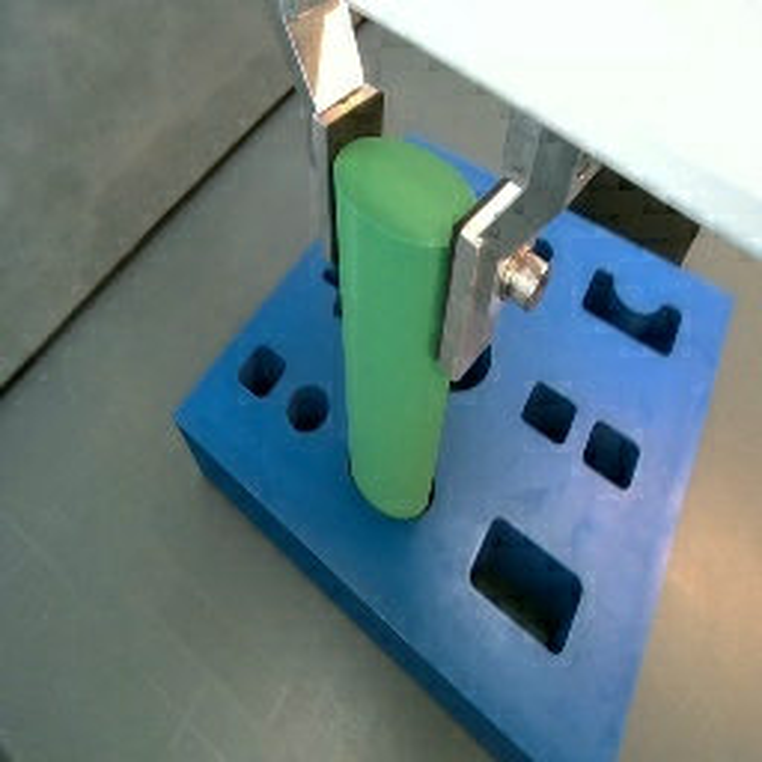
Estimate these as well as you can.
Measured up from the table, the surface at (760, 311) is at 0.0 inches.
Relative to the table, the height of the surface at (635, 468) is 1.9 inches.
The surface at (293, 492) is 1.9 inches above the table.
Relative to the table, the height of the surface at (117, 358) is 0.0 inches.
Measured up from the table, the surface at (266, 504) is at 1.9 inches.
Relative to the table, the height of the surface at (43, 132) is 2.7 inches.
